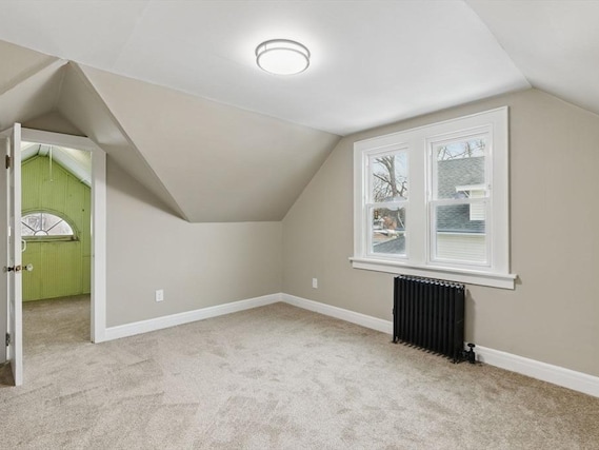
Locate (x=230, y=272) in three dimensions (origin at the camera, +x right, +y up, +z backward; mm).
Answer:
(-910, -626, -4556)

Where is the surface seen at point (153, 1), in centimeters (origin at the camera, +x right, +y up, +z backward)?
(-68, 105, -163)

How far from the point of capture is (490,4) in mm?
1465

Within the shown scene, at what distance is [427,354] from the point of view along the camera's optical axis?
3.07m

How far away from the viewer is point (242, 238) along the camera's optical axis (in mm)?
4707

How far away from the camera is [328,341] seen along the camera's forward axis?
3.42 meters

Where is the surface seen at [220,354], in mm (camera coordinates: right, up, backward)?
(-711, -1173, -3131)

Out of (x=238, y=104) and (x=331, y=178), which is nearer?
(x=238, y=104)

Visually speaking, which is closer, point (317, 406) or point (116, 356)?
point (317, 406)

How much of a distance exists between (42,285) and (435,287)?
566cm

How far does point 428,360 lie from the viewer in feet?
9.64

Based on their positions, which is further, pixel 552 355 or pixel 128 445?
pixel 552 355

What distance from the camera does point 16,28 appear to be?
1.87 m

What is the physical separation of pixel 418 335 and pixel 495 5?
105 inches

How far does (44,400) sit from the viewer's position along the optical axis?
2364 mm

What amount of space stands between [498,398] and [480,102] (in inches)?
91.8

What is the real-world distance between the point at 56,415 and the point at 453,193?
3.47m

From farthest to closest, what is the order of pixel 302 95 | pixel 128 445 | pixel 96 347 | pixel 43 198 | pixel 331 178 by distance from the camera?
pixel 43 198
pixel 331 178
pixel 96 347
pixel 302 95
pixel 128 445

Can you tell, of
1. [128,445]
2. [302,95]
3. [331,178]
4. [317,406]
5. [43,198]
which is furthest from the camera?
[43,198]

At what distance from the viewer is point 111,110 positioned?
8.63 feet

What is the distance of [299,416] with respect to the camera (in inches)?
84.2

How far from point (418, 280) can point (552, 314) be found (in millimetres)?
1082

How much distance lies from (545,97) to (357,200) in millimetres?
2005
